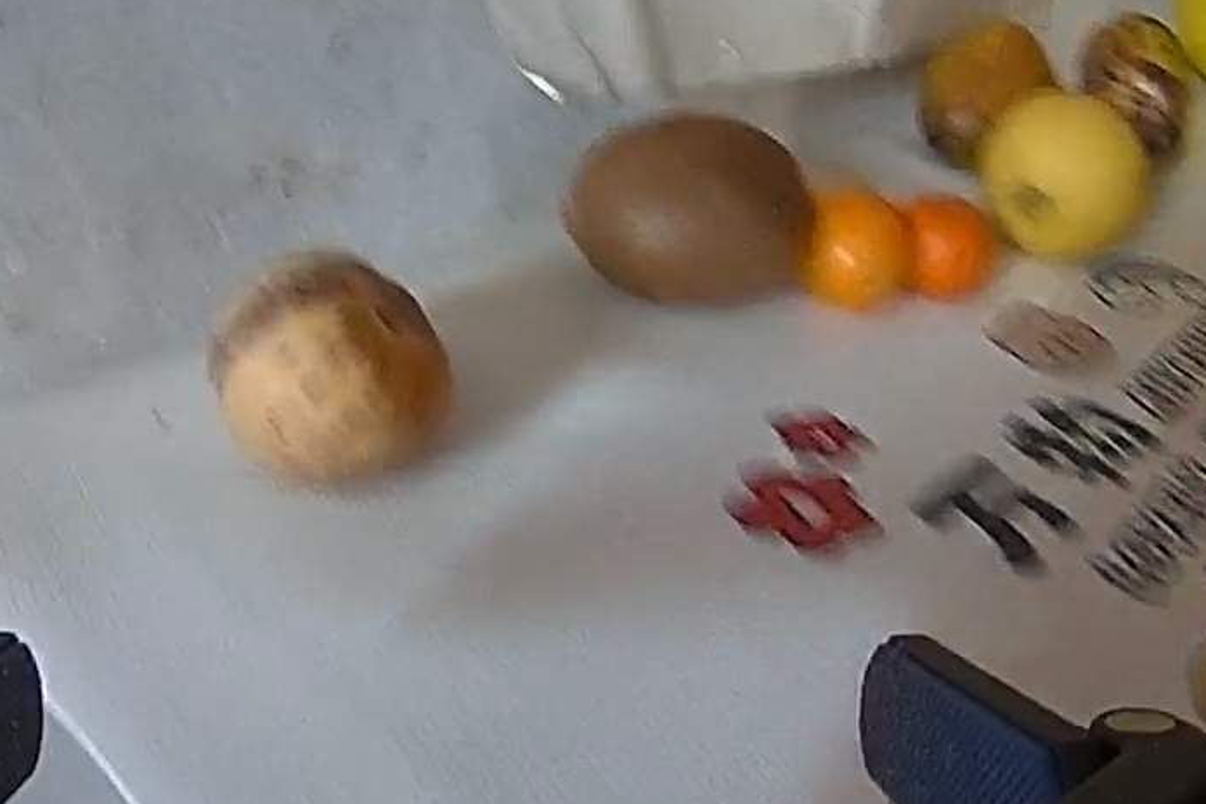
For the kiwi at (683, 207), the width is 6.7cm.
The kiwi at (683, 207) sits 32.6cm from the camera.
